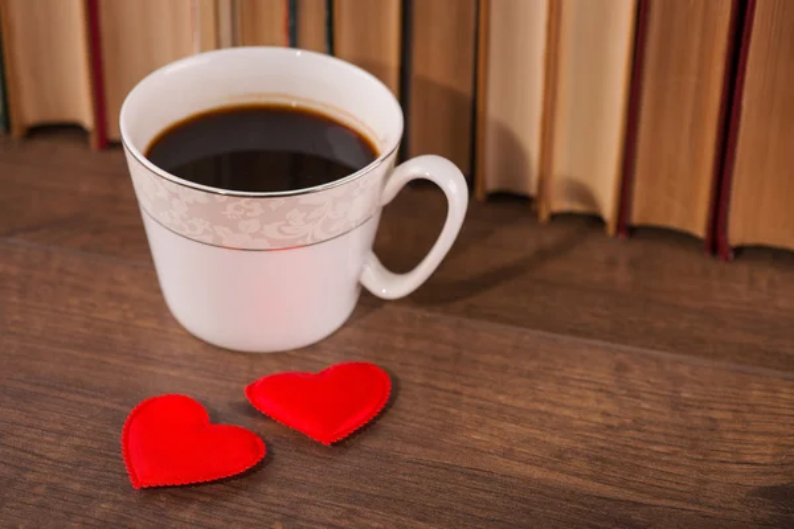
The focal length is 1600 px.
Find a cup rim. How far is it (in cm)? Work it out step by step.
Location: (260, 195)
Edges: (119, 121), (402, 123)
Apparent size = √((402 − 119)² + (123 − 121)²) = 283 px
Physical size ≈ 8.1 cm
Depth = focal length × physical size / apparent size = 1600 × 8.1 / 283 = 45.8 cm
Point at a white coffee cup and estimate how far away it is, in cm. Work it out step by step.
Location: (274, 232)
Edges: (176, 62), (351, 311)
Apparent size = √((351 − 176)² + (311 − 62)²) = 304 px
Physical size ≈ 8.9 cm
Depth = focal length × physical size / apparent size = 1600 × 8.9 / 304 = 46.8 cm
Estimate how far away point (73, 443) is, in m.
0.454
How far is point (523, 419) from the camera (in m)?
0.467
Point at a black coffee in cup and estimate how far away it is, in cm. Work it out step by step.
Location: (261, 150)
Edges: (147, 150), (377, 152)
Apparent size = √((377 − 147)² + (152 − 150)²) = 230 px
Physical size ≈ 7.1 cm
Depth = focal length × physical size / apparent size = 1600 × 7.1 / 230 = 49.4 cm
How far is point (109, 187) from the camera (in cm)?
54.8
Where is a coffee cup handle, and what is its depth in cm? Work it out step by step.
Location: (443, 240)
Edges: (388, 298), (446, 159)
Apparent size = √((446 − 388)² + (298 − 159)²) = 151 px
Physical size ≈ 4.4 cm
Depth = focal length × physical size / apparent size = 1600 × 4.4 / 151 = 46.6 cm
